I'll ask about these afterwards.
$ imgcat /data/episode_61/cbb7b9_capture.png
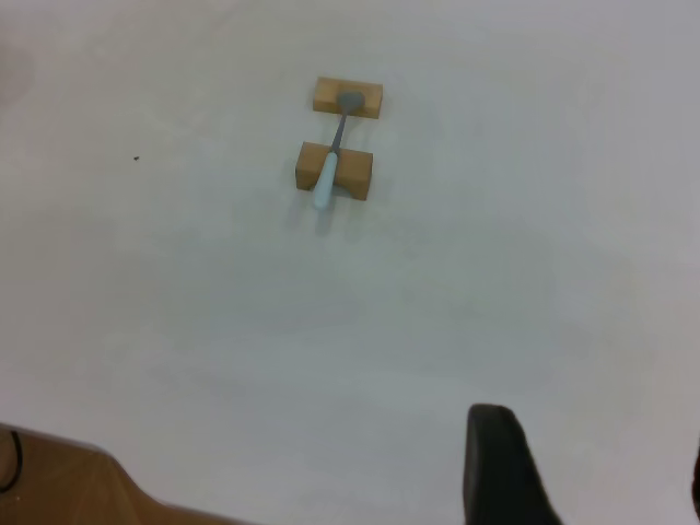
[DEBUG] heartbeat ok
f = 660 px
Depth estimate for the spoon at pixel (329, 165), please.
approximately 0.538 m
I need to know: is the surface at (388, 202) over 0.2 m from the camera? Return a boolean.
true
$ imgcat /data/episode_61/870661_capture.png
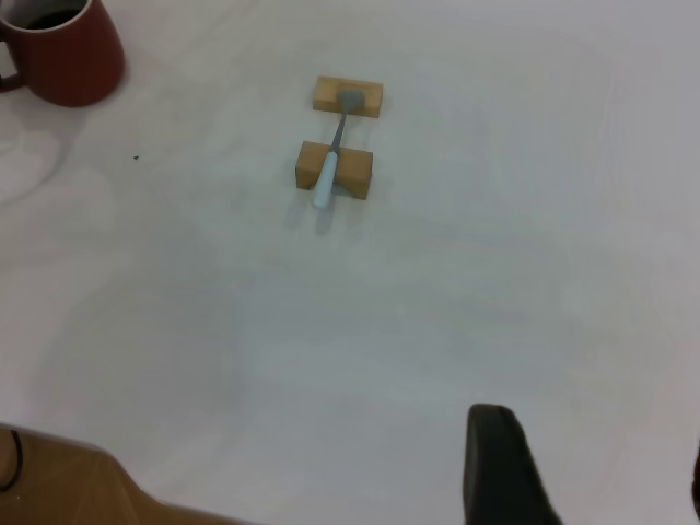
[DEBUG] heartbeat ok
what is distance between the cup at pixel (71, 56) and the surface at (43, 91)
approximately 0.054 m
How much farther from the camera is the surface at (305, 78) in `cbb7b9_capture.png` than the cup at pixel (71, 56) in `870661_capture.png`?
0.084 m
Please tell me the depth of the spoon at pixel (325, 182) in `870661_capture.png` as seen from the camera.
approximately 0.529 m
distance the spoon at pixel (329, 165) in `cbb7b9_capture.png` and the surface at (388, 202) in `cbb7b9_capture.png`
approximately 0.061 m
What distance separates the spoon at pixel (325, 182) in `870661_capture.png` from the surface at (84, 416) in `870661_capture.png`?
approximately 0.246 m
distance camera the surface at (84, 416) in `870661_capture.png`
approximately 0.465 m
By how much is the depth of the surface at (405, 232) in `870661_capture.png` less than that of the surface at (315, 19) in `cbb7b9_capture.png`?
0.117 m
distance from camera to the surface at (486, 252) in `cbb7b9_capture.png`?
approximately 0.541 m
